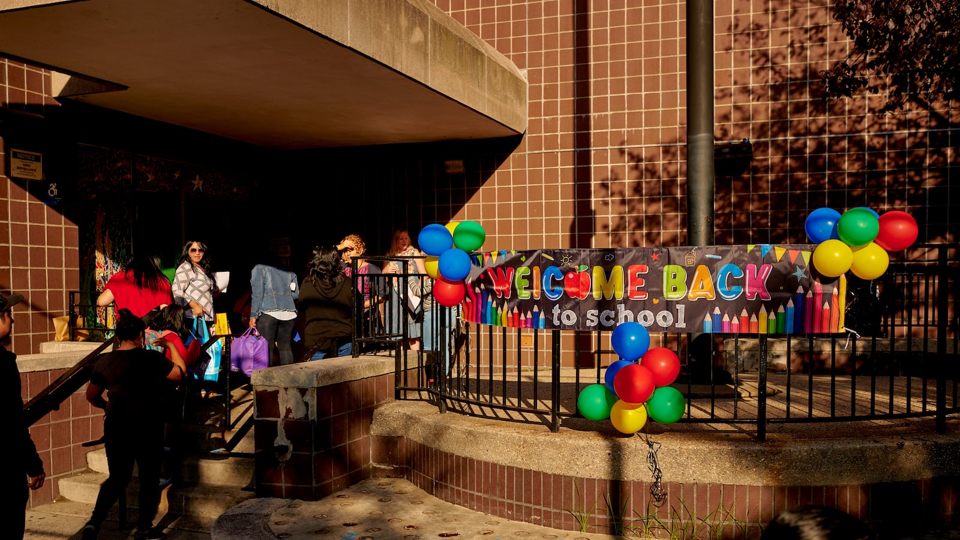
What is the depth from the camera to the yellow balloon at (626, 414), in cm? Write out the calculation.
Edges: (610, 416), (647, 416)
Actual span parallel to the image plane ≈ 25.4 cm
Span in the image = 647 − 610 = 37 px
Focal length ≈ 740 px
Distance = focal length × actual span ÷ span in the image = 740 × 25.4 ÷ 37 = 508.0 cm
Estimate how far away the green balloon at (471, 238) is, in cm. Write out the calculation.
Edges: (452, 236), (485, 236)
Actual span parallel to the image plane ≈ 27.5 cm
Span in the image = 485 − 452 = 33 px
Distance = focal length × actual span ÷ span in the image = 740 × 27.5 ÷ 33 = 616.7 cm
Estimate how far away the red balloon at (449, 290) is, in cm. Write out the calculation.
Edges: (432, 292), (465, 292)
Actual span parallel to the image plane ≈ 26.1 cm
Span in the image = 465 − 432 = 33 px
Distance = focal length × actual span ÷ span in the image = 740 × 26.1 ÷ 33 = 585.3 cm
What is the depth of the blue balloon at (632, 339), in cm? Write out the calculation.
Edges: (631, 321), (631, 361)
Actual span parallel to the image plane ≈ 26.8 cm
Span in the image = 361 − 321 = 40 px
Distance = focal length × actual span ÷ span in the image = 740 × 26.8 ÷ 40 = 495.8 cm
